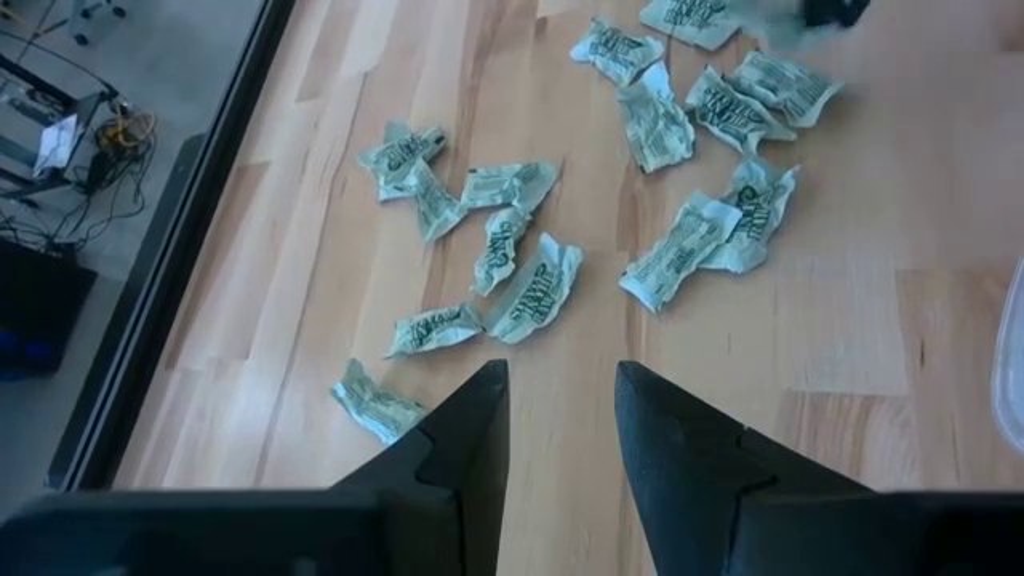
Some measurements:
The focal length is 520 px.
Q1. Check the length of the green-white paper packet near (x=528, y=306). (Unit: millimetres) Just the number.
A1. 57

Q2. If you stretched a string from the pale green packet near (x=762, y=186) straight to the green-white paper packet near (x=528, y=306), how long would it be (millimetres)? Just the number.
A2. 117

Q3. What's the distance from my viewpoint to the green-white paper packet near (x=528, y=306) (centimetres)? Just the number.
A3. 25.2

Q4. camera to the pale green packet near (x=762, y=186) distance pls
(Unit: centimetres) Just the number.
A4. 22.3

